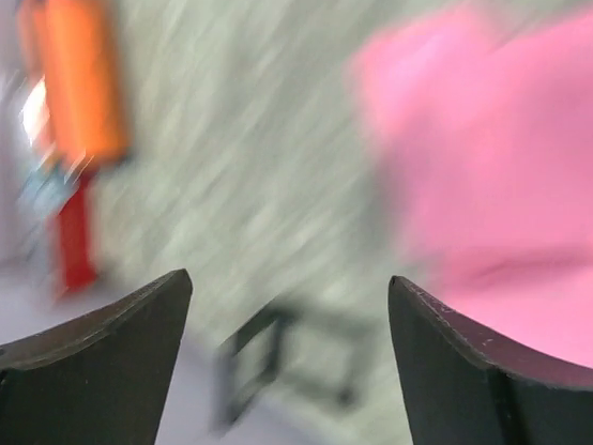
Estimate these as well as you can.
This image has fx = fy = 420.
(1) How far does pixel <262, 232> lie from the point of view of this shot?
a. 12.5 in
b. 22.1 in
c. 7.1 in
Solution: a
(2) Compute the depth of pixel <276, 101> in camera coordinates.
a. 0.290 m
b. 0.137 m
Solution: a
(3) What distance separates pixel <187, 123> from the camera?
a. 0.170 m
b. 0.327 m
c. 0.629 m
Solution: b
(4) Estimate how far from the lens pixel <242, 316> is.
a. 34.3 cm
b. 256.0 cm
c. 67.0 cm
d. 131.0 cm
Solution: a
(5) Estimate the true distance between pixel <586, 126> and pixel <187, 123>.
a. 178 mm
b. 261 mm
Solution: b
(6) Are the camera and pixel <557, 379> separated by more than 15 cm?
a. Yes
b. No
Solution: b
